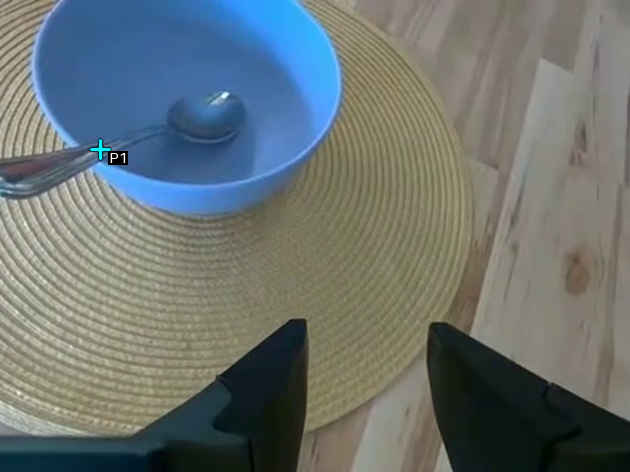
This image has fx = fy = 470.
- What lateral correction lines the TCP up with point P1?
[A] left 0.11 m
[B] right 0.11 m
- A
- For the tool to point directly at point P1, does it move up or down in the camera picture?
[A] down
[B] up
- B
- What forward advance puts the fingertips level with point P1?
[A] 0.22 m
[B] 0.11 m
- B
